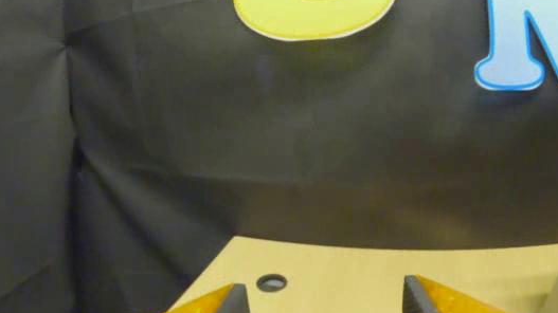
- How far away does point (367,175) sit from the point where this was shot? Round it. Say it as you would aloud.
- sixty-four centimetres
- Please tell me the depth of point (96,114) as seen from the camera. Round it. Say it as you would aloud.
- eighty-three centimetres
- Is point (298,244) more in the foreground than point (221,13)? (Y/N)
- N
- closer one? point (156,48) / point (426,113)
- point (426,113)
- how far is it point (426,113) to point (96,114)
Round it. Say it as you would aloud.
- eighty-one centimetres
